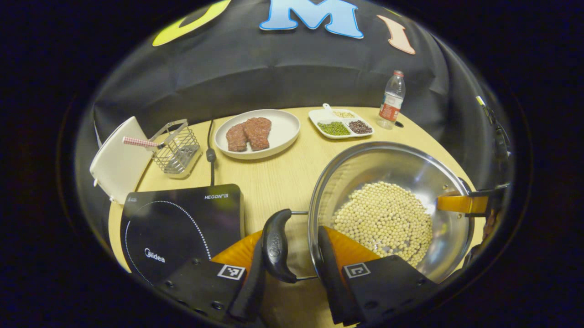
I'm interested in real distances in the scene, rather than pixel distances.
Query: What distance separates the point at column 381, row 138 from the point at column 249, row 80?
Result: Approx. 457 mm.
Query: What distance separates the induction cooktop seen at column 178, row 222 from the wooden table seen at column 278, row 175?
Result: Approx. 195 mm.
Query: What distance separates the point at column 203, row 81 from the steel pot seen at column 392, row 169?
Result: Approx. 583 mm.
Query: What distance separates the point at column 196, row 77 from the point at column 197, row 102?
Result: Approx. 106 mm.
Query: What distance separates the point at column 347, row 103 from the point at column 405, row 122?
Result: Approx. 271 mm.
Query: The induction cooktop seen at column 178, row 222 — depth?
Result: Approx. 136 mm.
